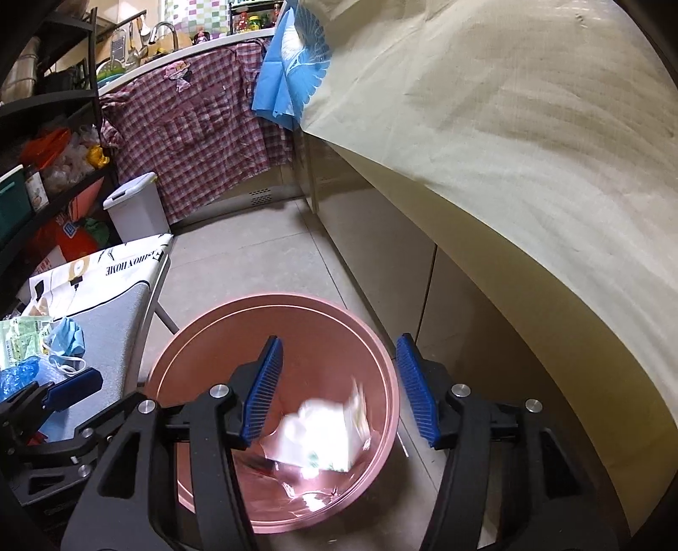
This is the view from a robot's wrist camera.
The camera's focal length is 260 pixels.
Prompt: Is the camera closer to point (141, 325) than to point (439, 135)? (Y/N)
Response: N.

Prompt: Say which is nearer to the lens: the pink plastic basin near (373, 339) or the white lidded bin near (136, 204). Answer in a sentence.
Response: Out of the pink plastic basin near (373, 339) and the white lidded bin near (136, 204), closest to the camera is the pink plastic basin.

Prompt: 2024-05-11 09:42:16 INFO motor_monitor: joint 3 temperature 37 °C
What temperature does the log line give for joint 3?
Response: The log gives a temperature of 37 °C for joint 3.

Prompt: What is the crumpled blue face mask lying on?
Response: The grey-topped folding table or stool

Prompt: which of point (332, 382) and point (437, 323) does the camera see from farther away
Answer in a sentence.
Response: Checking point (332, 382) against point (437, 323), the farther from the camera turns out to be point (332, 382).

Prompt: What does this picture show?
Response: A gripper with blue pads is held over a pink tub on a tiled kitchen floor, with shelves, a counter and a checked cloth nearby.

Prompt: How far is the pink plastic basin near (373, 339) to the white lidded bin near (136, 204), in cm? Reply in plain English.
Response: Straight-line distance, the pink plastic basin near (373, 339) to the white lidded bin near (136, 204): 96.5cm.

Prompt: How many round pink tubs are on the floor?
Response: One

